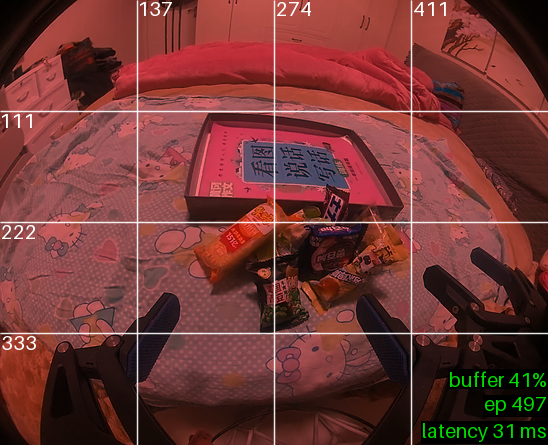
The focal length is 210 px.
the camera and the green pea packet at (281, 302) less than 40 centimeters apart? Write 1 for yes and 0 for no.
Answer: 1
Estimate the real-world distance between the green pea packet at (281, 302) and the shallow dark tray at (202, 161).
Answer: 23.3 centimeters
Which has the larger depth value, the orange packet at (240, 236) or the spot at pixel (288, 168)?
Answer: The spot at pixel (288, 168)
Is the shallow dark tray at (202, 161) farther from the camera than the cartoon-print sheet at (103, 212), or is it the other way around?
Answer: The shallow dark tray
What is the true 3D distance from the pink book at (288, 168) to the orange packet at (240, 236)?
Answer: 17.0 centimeters
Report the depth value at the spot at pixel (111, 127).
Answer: 33.2 centimeters
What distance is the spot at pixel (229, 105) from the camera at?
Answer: 43.4 centimeters
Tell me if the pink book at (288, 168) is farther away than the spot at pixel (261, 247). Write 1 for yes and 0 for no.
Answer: 1
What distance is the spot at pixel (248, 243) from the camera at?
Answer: 18.7 centimeters
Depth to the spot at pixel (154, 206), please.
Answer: 24.1 centimeters
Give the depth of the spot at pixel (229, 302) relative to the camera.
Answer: 19.5 centimeters
